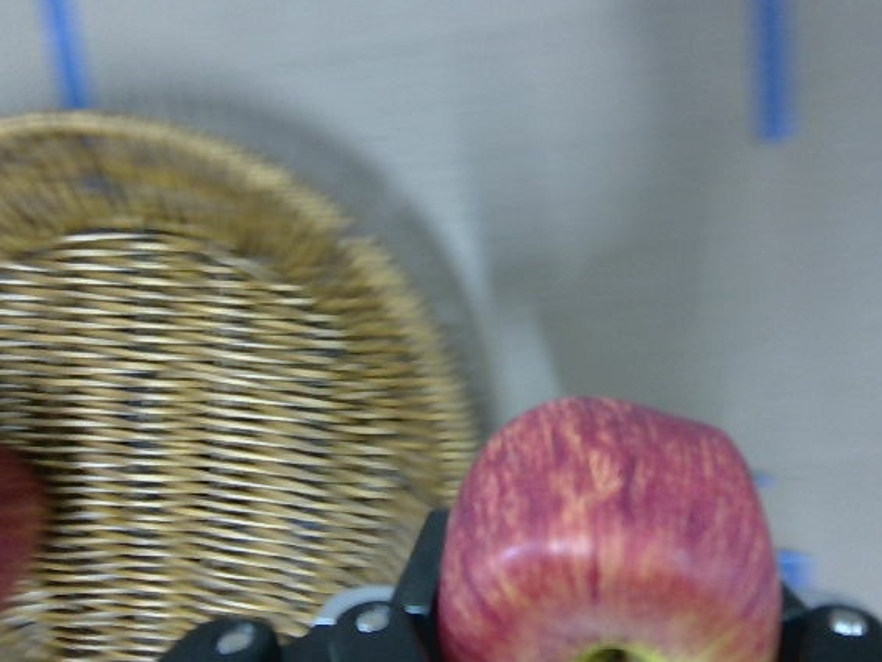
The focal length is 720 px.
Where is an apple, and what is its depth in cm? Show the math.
Pixel: (609, 564)
Edges: (444, 544), (770, 544)
Span in pixels = 770 - 444 = 326 px
Actual span ≈ 5.3 cm
Depth = focal length * actual span / span in pixels = 720 * 5.3 / 326 = 11.7 cm
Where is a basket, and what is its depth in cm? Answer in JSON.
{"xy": [238, 402], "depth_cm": 26.1}
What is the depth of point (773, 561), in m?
0.115
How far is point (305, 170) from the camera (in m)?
0.252
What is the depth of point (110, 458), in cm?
26.4
